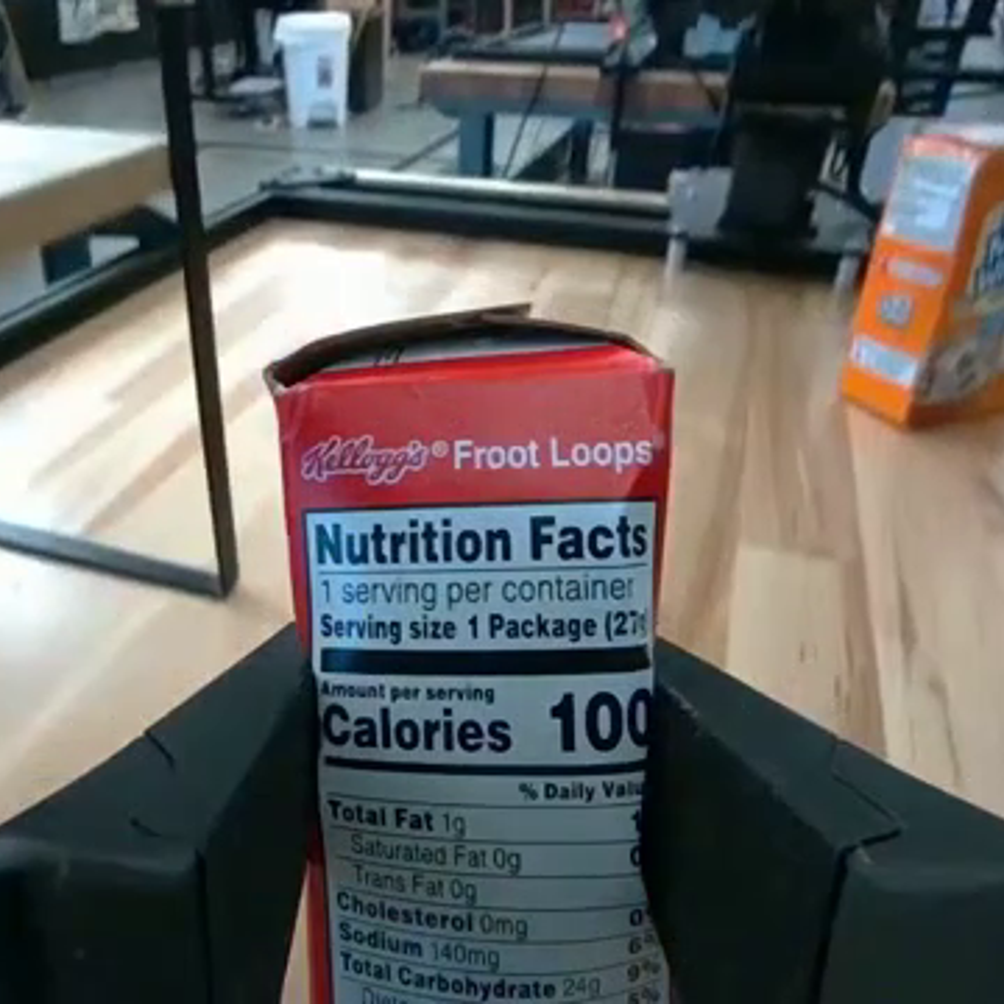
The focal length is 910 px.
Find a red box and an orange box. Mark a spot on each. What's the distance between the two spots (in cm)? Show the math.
Red box: pixel (475, 422), depth ≈ 8.5 cm
Orange box: pixel (994, 182), depth ≈ 35.6 cm
Offset across the image ≈ 26.3 cm
Depth offset = 35.6 - 8.5 = 27.1 cm
Straight-line distance = sqrt(offset across the image^2 + depth offset^2) = sqrt(26.3^2 + 27.1^2) = 37.8 cm
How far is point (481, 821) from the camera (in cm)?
8.8
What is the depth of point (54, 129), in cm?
23.3
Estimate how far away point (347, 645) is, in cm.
9.0
